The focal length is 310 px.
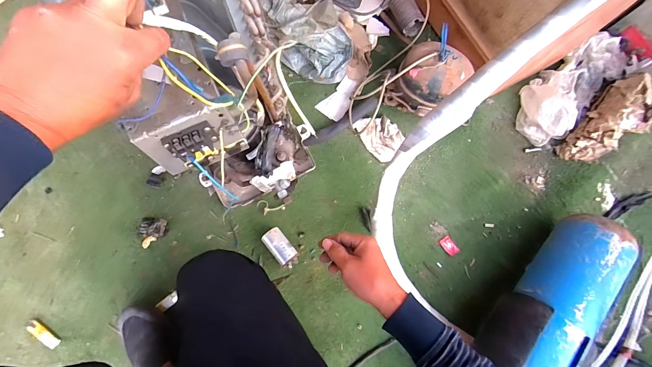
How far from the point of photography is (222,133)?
16.32 inches

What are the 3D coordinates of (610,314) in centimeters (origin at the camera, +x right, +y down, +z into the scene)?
(57.9, 26.6, 62.5)

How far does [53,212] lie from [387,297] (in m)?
0.86

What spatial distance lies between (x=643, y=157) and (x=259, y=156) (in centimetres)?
109.2

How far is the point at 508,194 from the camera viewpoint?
83.3 cm

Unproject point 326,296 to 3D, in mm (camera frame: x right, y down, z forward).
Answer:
(1, 272, 740)

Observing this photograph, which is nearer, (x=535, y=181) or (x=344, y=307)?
(x=344, y=307)

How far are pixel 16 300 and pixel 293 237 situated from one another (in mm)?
678

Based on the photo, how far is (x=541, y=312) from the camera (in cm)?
60.4

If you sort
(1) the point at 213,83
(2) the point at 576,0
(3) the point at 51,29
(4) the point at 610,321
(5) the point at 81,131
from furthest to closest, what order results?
(4) the point at 610,321
(2) the point at 576,0
(1) the point at 213,83
(5) the point at 81,131
(3) the point at 51,29

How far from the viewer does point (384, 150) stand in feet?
2.75

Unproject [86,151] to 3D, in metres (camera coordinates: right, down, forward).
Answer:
(-0.630, -0.084, 0.805)

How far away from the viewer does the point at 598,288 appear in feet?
2.07

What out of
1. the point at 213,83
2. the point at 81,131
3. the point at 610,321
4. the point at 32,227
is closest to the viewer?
the point at 81,131

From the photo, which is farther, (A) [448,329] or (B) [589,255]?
(B) [589,255]

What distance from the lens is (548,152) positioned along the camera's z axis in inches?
34.14

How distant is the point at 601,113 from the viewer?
2.800 feet

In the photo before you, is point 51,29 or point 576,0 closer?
point 51,29

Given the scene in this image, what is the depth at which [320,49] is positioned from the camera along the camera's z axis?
0.84m

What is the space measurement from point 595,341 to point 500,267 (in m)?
0.22

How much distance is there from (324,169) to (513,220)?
0.53 metres

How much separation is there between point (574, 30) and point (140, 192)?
110.0 cm

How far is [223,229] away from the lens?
78.3 centimetres
